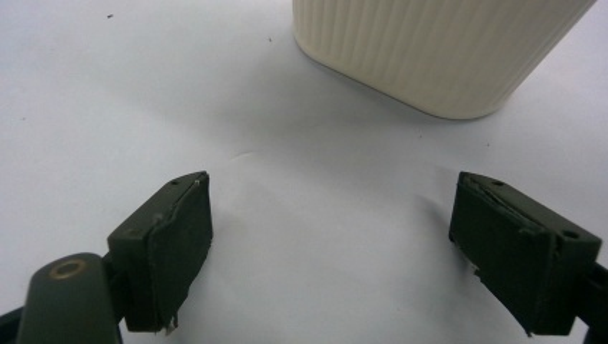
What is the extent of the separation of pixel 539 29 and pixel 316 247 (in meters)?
0.092

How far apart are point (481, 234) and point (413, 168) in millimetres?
42

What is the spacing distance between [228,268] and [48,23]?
0.155 metres

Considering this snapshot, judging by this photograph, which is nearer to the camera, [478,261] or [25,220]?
[478,261]

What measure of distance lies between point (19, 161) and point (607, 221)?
212mm

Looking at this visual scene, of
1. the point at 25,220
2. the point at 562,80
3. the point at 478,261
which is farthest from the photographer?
the point at 562,80

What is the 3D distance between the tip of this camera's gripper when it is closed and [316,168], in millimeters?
9

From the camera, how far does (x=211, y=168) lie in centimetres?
11.5

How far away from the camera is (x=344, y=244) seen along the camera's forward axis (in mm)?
102

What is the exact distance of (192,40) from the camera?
0.480 feet

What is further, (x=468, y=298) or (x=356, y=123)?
(x=356, y=123)

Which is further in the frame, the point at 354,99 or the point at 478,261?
the point at 354,99

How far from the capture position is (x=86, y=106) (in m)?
0.129

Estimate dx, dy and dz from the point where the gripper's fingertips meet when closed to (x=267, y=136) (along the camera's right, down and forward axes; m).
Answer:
(-0.023, -0.020, 0.009)

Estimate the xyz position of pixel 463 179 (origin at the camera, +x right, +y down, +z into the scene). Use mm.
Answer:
(43, 2, 84)

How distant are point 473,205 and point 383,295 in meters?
0.038

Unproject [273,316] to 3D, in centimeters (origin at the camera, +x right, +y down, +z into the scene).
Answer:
(-0.9, 4.3, 9.3)

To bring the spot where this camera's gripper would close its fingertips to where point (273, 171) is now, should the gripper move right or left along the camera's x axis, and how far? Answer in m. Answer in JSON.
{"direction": "left", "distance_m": 0.020}

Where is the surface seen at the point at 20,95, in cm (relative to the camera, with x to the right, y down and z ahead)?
(-12.0, -3.2, 13.2)

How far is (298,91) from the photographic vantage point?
5.19 inches

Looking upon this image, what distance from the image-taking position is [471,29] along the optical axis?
0.302 feet

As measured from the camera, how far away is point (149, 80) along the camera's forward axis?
0.135m

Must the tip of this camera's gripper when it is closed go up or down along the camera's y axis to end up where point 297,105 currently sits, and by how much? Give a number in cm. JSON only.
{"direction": "up", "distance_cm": 3.4}

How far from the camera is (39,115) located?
127mm

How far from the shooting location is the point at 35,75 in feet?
0.449

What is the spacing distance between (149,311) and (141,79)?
4.25 inches

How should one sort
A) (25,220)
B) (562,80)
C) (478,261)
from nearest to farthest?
(478,261), (25,220), (562,80)
